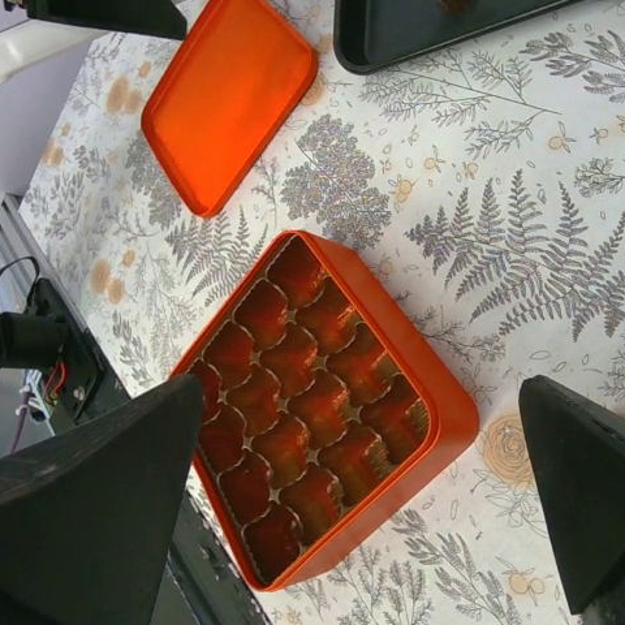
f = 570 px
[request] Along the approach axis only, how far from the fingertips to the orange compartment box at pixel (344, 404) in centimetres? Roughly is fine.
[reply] 11 centimeters
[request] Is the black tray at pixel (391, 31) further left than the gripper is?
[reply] nope
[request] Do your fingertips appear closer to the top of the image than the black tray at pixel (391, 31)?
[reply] nope
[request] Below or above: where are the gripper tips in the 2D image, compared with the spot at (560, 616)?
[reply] above
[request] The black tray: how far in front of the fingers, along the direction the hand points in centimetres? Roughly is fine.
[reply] 37 centimeters
